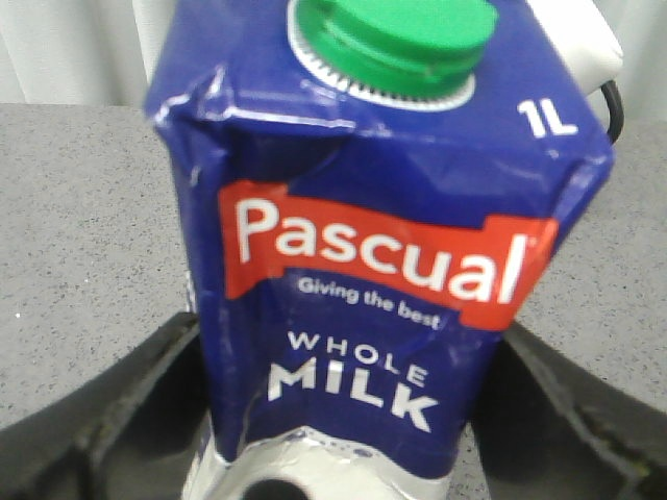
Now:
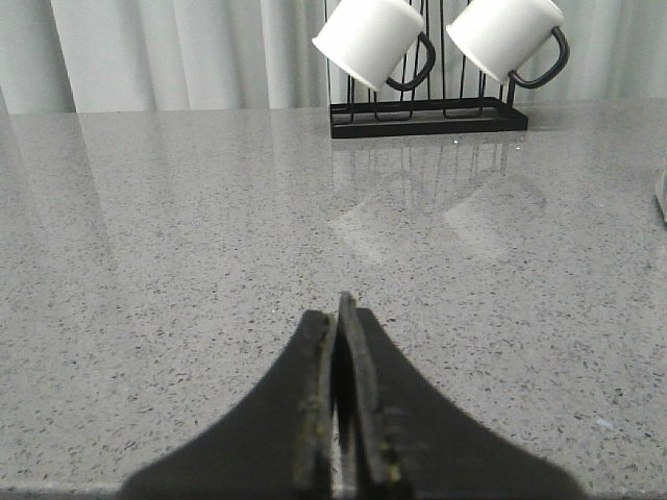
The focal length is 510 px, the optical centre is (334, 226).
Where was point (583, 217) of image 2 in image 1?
out of view
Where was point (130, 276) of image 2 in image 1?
out of view
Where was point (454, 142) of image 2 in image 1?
hidden
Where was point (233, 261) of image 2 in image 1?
out of view
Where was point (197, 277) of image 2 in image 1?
out of view
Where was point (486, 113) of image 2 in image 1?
hidden
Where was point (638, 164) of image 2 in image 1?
out of view
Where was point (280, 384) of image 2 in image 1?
on the gripper
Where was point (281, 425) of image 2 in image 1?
on the gripper
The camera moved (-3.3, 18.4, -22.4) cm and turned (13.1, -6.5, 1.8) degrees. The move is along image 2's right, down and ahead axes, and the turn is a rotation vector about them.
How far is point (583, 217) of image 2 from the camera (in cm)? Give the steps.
In image 1: out of view, so can't triangulate
Estimated depth: about 37.0 cm
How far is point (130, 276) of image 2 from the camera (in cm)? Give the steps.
In image 1: out of view, so can't triangulate
Estimated depth: about 31.6 cm
